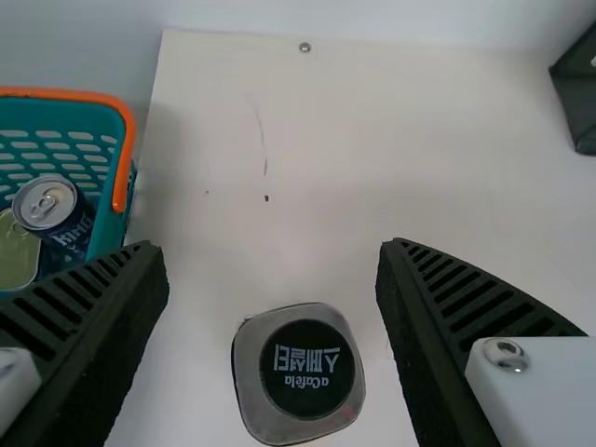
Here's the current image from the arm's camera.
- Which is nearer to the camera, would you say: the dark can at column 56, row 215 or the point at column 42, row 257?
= dark can at column 56, row 215
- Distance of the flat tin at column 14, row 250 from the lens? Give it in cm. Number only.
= 40.8
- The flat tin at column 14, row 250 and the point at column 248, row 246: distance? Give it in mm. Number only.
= 285
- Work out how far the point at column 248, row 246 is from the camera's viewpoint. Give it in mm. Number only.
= 338
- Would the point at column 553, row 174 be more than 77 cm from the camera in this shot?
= nope
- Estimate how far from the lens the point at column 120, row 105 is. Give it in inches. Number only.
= 12.9
